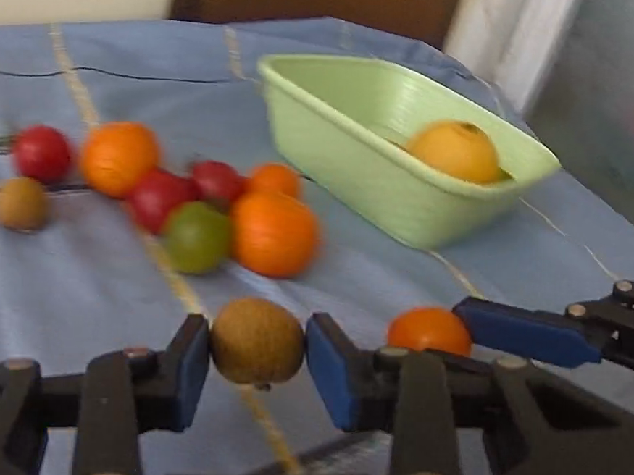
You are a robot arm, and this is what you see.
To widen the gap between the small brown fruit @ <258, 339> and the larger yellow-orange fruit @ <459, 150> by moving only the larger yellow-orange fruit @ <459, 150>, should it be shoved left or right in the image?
right
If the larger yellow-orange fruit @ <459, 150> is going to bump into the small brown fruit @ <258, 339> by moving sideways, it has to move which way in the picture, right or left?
left
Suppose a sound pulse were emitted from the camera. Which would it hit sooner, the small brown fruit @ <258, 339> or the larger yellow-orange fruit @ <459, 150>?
the small brown fruit
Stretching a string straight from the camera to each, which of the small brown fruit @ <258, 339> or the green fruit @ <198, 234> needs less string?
the small brown fruit
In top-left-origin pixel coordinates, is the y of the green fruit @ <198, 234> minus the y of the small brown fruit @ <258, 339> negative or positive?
negative
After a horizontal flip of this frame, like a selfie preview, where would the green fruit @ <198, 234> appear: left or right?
right
